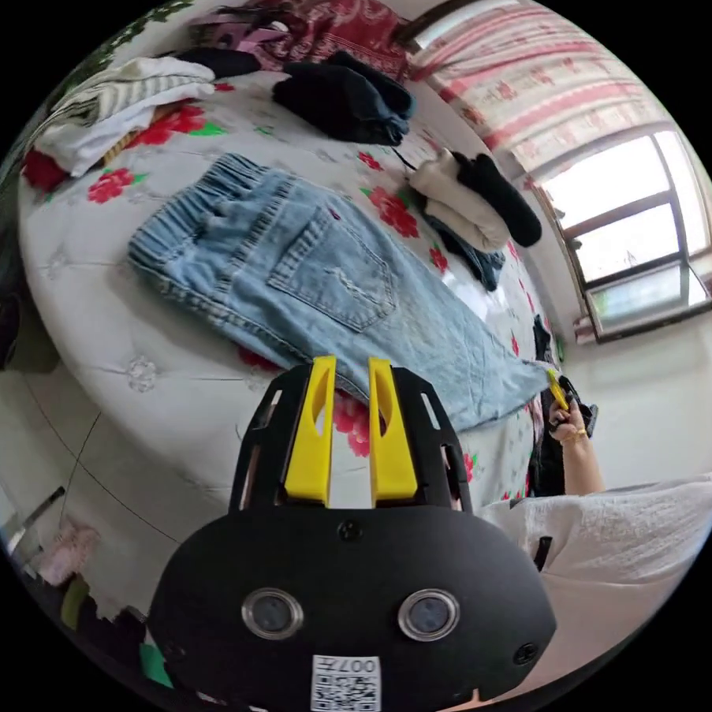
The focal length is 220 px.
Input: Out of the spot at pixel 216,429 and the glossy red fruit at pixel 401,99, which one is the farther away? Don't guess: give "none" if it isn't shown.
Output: none
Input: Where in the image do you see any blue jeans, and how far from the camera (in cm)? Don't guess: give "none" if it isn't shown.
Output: 322,281, 23 cm
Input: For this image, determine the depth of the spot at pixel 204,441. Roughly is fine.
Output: Approximately 15 cm.
